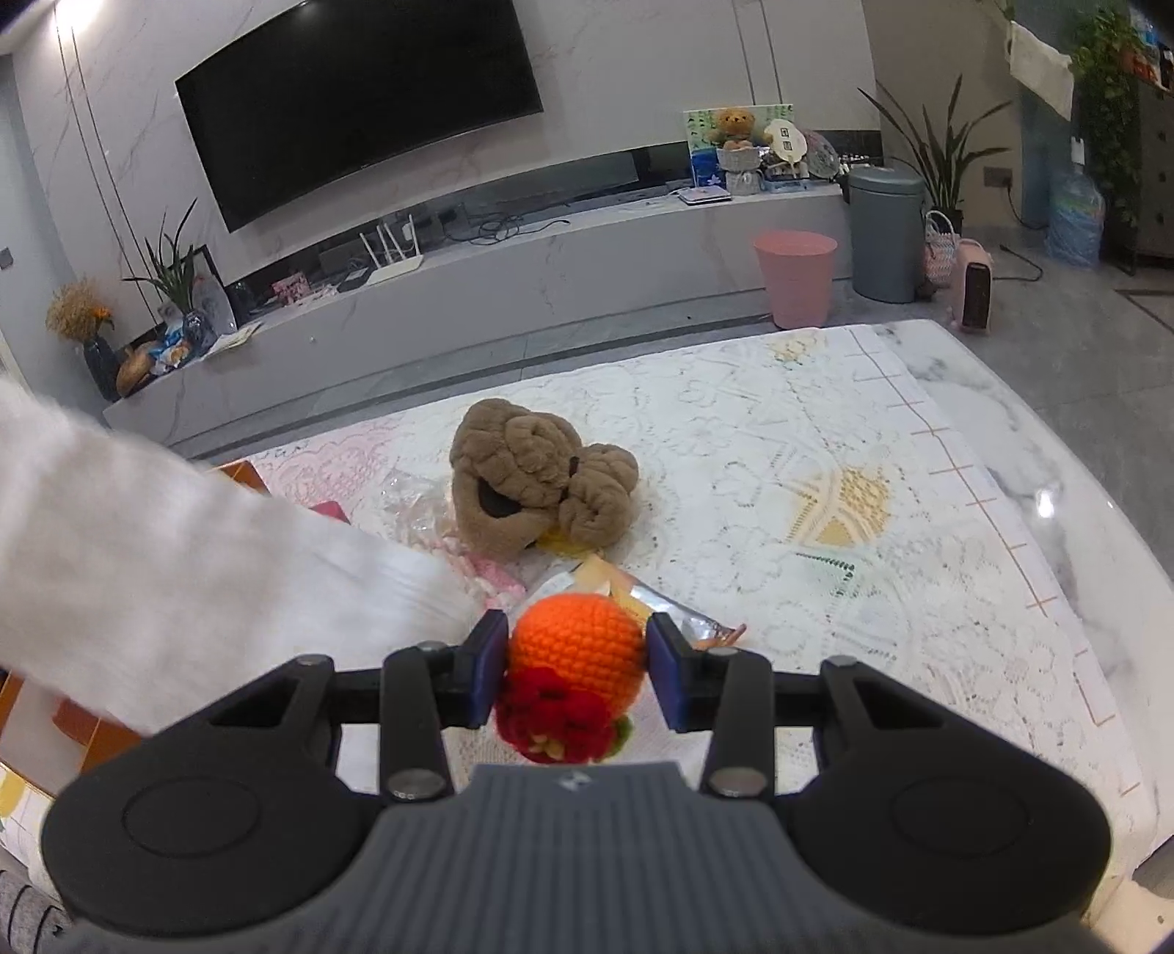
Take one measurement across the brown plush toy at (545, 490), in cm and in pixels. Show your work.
True span ≈ 11.8 cm
Edges: (451, 467), (631, 512)
Span in pixels = √((631 - 451)² + (512 - 467)²) = 186 px
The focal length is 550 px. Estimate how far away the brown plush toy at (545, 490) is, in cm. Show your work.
Depth = focal length · true span / span in pixels = 550 · 11.8 / 186 = 34.9 cm
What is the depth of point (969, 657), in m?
0.231
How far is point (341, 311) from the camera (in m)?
1.626
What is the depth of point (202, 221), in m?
1.560
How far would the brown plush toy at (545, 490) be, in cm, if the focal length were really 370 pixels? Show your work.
Depth = focal length · true span / span in pixels = 370 · 11.8 / 186 = 23.5 cm
